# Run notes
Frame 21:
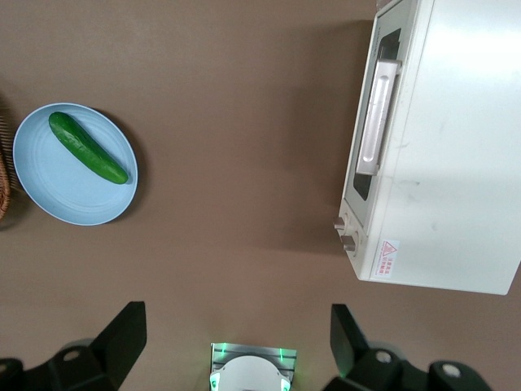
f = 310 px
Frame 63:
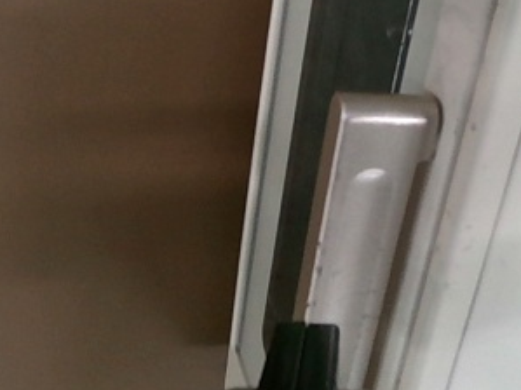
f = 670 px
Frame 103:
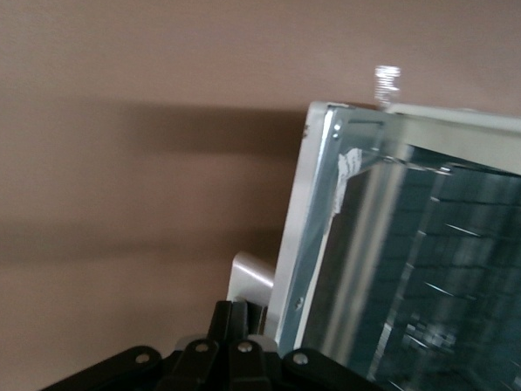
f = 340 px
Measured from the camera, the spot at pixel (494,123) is 17.5 cm away.
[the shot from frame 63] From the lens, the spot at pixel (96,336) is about 41.3 cm away.
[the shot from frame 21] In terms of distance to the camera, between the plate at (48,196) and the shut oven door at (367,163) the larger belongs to the plate.
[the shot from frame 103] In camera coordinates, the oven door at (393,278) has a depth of 26.9 cm.
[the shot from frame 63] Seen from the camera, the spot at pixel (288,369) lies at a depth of 13.0 cm.
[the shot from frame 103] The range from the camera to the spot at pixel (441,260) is 26.4 cm.
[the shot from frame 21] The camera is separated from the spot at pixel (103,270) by 65.6 cm.
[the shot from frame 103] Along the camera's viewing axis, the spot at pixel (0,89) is 19.9 cm out.
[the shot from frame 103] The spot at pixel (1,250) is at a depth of 22.7 cm.
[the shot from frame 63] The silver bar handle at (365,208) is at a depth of 17.6 cm.
